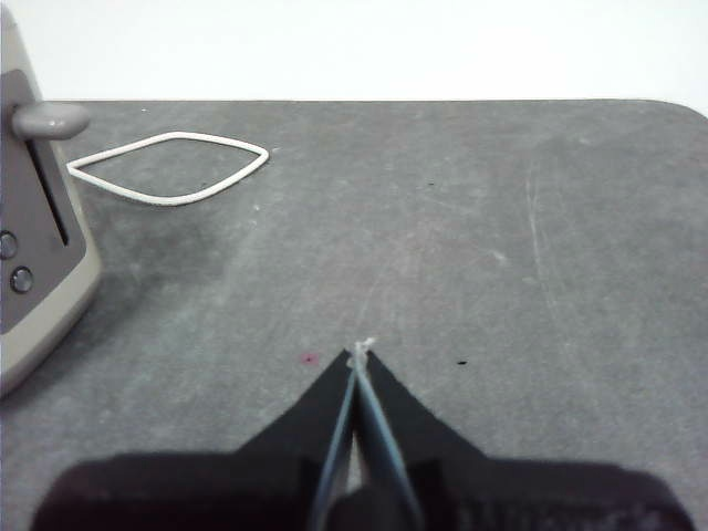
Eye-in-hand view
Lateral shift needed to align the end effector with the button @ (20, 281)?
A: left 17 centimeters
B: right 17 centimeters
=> A
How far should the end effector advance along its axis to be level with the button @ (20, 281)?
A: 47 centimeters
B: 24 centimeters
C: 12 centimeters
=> C
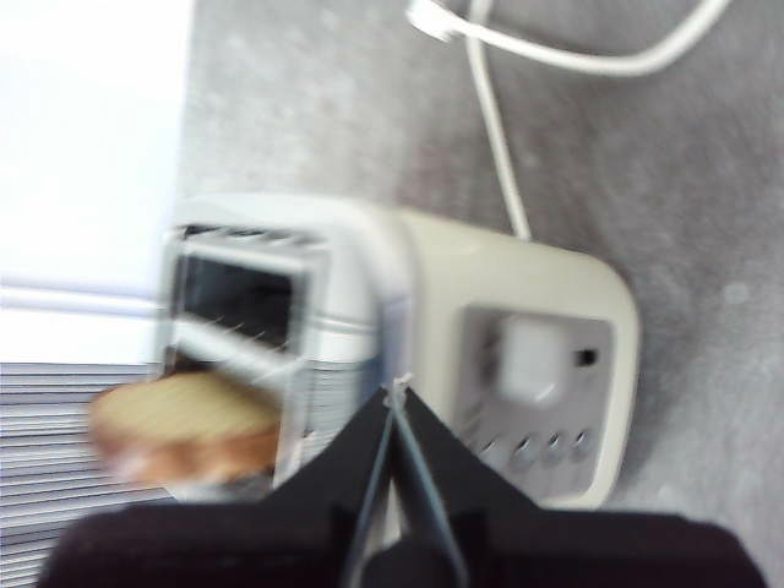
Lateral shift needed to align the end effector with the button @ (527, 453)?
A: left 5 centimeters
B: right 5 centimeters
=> B
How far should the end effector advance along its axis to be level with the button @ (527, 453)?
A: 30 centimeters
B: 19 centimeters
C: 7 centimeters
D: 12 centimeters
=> C
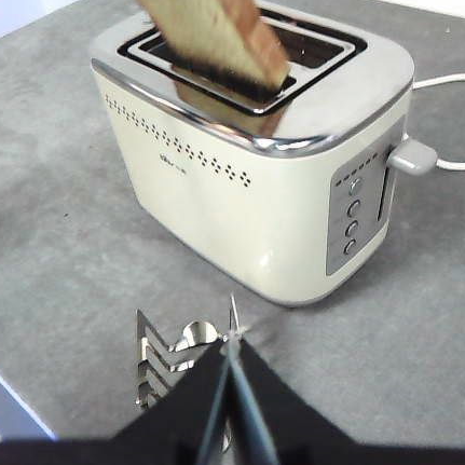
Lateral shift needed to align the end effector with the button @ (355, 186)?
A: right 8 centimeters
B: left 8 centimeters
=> A
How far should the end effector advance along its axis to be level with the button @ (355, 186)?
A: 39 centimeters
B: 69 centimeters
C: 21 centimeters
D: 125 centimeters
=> C
